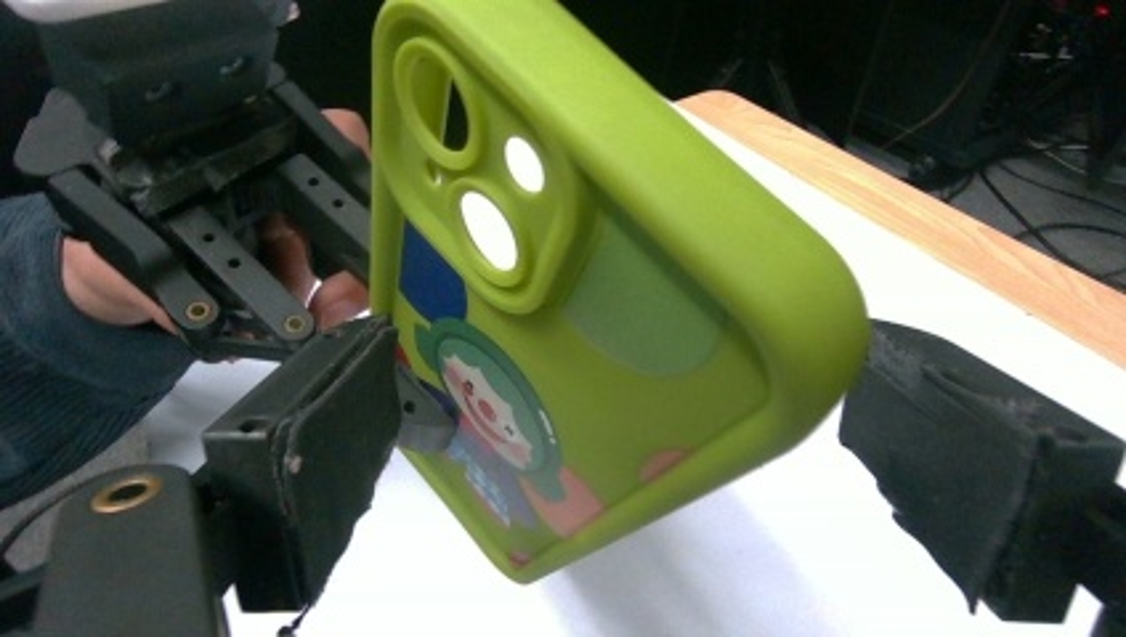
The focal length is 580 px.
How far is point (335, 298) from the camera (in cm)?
17.3
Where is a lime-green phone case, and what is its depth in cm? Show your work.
Location: (622, 306)
Opposite edges: (375, 46), (723, 481)
Apparent size = sqrt((723 - 375)^2 + (481 - 46)^2) = 557 px
Physical size: about 6.4 cm
Distance from the camera = focal length * physical size / apparent size = 580 * 6.4 / 557 = 6.7 cm
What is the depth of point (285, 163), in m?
0.165
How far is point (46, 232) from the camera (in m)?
0.189
